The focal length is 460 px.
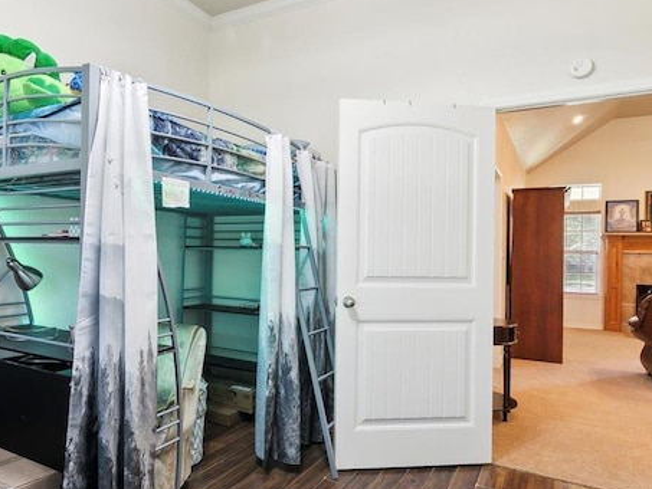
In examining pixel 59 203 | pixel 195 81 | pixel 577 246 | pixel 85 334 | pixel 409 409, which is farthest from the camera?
pixel 577 246

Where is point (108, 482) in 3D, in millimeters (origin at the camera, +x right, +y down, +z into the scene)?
(-699, 766, 1400)

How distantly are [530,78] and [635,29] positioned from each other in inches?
20.1

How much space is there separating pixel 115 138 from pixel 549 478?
8.96ft

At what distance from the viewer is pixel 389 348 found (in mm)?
2628

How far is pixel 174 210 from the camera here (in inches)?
129

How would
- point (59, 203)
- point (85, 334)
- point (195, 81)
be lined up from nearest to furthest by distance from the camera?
point (85, 334)
point (59, 203)
point (195, 81)

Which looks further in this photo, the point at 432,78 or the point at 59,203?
the point at 432,78

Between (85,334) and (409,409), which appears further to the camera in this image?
(409,409)

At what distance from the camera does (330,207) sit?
117 inches

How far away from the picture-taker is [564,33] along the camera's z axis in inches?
109

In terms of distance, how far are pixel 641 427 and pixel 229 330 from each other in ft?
9.96

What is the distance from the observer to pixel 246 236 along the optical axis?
339 cm

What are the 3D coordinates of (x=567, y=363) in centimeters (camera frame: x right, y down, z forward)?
(277, 139, 572)

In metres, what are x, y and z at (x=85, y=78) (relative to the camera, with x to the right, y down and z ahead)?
(-0.78, -0.54, 1.43)

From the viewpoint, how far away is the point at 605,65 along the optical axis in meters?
2.70

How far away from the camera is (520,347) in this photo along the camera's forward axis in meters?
5.84

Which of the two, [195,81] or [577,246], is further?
[577,246]

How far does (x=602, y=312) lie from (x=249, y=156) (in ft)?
26.7

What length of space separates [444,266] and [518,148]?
4738mm

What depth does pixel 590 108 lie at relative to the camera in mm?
6536

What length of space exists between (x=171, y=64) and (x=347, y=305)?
2286 millimetres

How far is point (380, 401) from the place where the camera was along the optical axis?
2610 mm
